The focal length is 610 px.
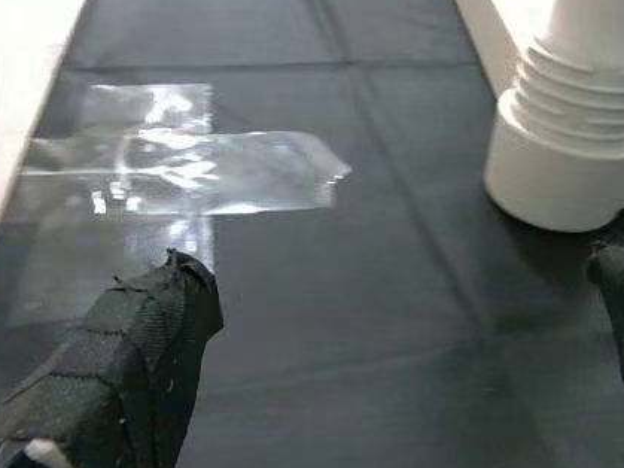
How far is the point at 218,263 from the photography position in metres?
0.204

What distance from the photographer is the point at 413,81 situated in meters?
0.313

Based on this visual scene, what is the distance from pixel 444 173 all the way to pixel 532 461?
0.418 ft

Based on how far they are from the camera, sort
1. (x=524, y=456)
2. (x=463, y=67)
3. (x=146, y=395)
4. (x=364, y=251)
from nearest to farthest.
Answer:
1. (x=146, y=395)
2. (x=524, y=456)
3. (x=364, y=251)
4. (x=463, y=67)

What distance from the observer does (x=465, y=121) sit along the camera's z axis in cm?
28.1

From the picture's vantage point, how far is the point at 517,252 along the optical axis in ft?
0.681

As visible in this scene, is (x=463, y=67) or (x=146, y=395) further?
(x=463, y=67)

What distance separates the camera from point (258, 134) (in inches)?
10.48

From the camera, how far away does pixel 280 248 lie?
21.0 centimetres

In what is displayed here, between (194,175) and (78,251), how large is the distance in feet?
0.180

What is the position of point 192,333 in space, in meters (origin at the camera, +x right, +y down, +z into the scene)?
(-0.017, 0.015, 0.091)

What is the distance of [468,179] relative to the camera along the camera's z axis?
24.2 cm

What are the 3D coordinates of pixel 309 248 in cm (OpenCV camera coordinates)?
(-0.1, 0.5, 21.0)

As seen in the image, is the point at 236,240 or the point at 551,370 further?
the point at 236,240

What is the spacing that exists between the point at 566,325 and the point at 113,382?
0.152 meters

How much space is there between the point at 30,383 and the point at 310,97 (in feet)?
0.799

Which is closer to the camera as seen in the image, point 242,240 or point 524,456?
point 524,456

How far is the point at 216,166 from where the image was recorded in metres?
0.247

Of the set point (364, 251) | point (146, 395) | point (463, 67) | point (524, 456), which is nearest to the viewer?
point (146, 395)

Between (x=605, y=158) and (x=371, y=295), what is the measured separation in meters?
0.087

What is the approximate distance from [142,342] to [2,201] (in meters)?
0.182

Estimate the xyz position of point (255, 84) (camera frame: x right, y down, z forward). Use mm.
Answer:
(-28, -75, 305)

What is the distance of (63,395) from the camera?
6.6 centimetres
